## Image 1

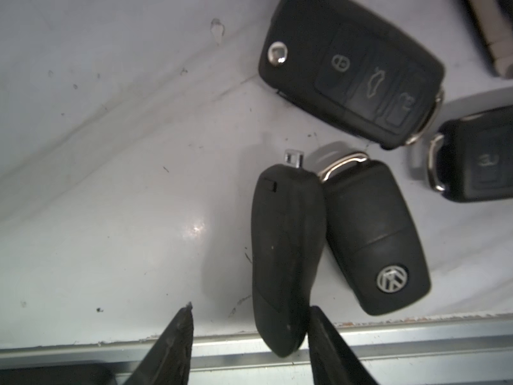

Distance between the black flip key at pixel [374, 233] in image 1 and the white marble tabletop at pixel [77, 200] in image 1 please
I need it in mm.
They're about 130 millimeters apart.

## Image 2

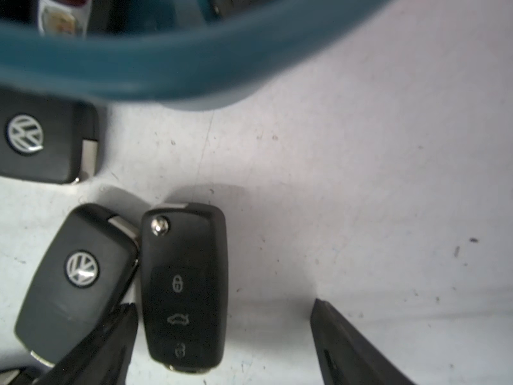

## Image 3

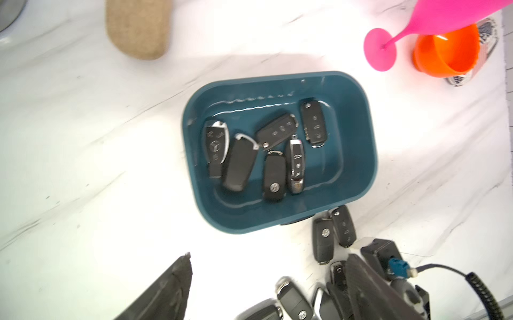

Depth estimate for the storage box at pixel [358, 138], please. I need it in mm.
The storage box at pixel [358, 138] sits about 266 millimeters away.

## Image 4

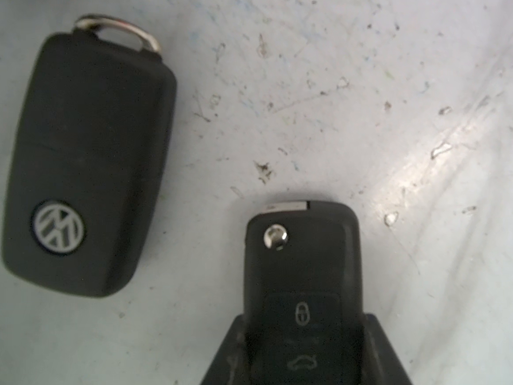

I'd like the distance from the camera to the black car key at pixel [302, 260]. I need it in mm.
Its depth is about 78 millimeters.

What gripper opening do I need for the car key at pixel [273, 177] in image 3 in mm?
I'd say 34 millimeters.

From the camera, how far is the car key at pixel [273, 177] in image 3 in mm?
The camera is 261 millimeters from the car key at pixel [273, 177] in image 3.

